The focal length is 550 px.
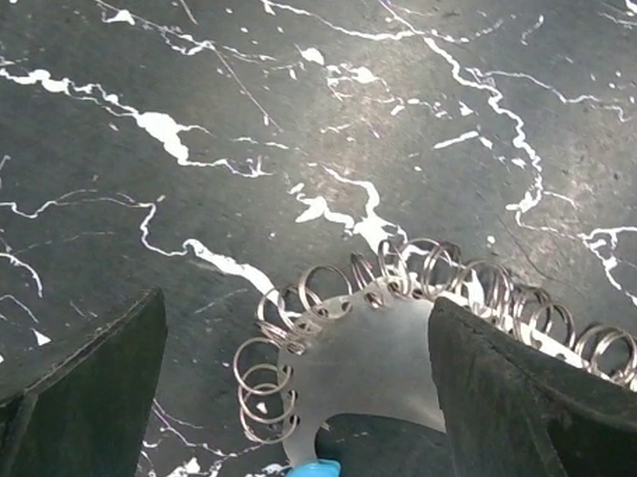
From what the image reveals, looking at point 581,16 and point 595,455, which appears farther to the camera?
point 581,16

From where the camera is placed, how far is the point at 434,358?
0.464 ft

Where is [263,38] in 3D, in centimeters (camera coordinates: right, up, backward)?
(-2.2, 8.2, -22.2)

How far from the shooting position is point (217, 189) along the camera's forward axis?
22.2 centimetres

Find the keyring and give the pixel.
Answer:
(380, 351)

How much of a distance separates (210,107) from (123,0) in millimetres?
60

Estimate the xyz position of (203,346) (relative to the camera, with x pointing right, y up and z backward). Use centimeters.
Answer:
(-4.6, -4.4, -22.0)

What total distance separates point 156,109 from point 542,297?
0.561 ft

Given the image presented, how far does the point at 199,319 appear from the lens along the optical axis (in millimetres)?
221

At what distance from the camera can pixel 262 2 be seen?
22.3cm

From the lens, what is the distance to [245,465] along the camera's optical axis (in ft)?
0.71

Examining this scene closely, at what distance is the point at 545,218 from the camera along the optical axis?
213mm

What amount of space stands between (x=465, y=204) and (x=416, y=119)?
0.126ft

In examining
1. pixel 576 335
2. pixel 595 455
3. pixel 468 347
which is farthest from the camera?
pixel 576 335

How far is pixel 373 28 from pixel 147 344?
0.504 ft

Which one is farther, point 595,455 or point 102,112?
point 102,112

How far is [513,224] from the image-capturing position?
21.4 cm

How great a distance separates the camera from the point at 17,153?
0.748 feet
